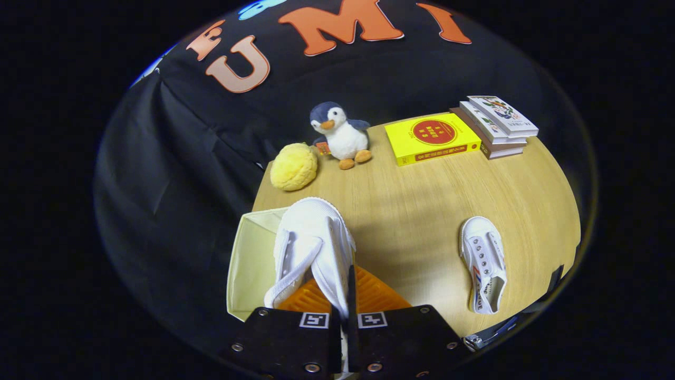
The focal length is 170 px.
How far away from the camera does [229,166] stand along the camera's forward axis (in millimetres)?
795

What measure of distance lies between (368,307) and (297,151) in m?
0.489

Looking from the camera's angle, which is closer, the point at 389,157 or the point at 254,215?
the point at 254,215

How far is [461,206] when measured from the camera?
320 mm

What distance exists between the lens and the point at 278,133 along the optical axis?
782 mm

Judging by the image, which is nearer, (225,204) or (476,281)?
(476,281)

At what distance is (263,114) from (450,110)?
77.4 cm

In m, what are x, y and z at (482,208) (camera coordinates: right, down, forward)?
(0.307, 0.030, 0.292)

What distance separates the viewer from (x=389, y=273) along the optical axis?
0.313 meters

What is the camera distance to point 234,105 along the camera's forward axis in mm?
581

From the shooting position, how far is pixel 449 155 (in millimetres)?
396

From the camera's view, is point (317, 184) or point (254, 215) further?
point (317, 184)

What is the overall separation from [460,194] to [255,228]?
475 mm

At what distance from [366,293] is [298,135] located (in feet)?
2.743

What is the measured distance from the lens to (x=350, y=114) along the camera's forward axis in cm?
61.8

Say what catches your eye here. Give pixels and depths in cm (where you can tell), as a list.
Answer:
- bench (422, 211): 35.6 cm
- yellow book (431, 138): 40.7 cm
- yellow plush ball (293, 166): 46.5 cm
- toy penguin (340, 134): 44.0 cm
- cream storage box (250, 258): 31.1 cm
- white shoe (311, 248)

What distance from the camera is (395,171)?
0.441 m

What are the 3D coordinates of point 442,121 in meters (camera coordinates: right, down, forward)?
(0.306, -0.267, 0.426)
